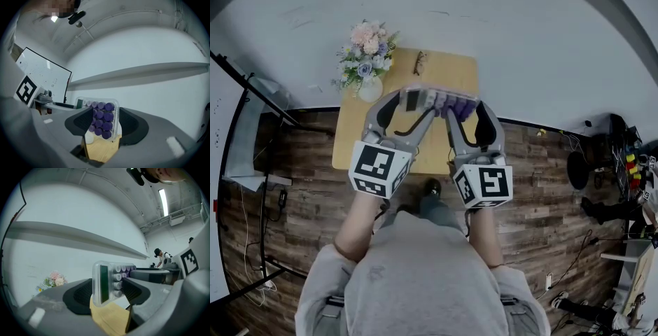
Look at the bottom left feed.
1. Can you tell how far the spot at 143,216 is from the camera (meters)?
1.531 meters or so.
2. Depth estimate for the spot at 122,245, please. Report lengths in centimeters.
I'd estimate 79.1 centimeters.
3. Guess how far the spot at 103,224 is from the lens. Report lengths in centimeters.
The camera is 61.4 centimeters from the spot at 103,224.
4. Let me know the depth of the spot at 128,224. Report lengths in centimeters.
Somewhere near 122.8 centimeters.
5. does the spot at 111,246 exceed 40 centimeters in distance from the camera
yes
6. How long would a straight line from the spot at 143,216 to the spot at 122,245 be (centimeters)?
About 208.8 centimeters apart.
